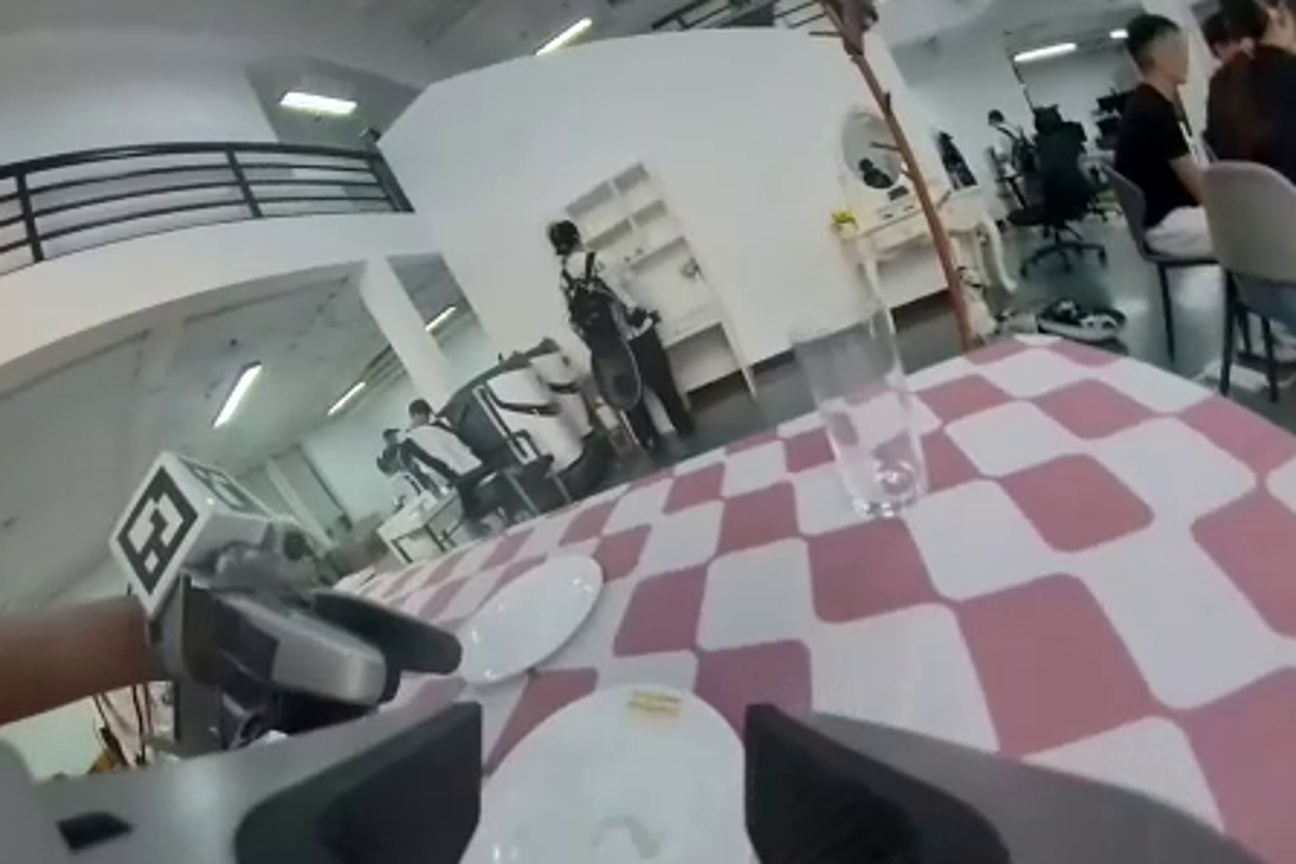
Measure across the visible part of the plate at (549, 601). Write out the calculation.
Physical size ≈ 15.4 cm
Edges: (468, 679), (591, 556)
Size in pixels = √((591 - 468)² + (679 - 556)²) = 174 px
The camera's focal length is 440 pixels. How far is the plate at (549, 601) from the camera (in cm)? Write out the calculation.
Distance = focal length · physical size / size in pixels = 440 · 15.4 / 174 = 38.9 cm
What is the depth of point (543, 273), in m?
3.484
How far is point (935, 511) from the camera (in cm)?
23.6
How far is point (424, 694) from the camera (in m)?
0.362
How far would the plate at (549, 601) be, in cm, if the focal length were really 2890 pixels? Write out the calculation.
Distance = focal length · physical size / size in pixels = 2890 · 15.4 / 174 = 255.8 cm
